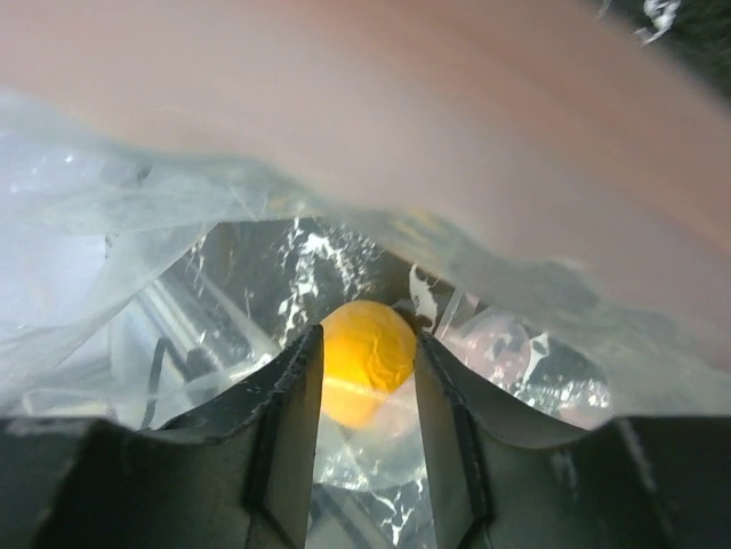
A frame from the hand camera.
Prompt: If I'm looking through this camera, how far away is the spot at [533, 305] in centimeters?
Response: 19.3

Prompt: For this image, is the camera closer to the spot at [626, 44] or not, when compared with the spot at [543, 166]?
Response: yes

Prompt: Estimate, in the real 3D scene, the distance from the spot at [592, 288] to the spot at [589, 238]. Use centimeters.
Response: 2.0

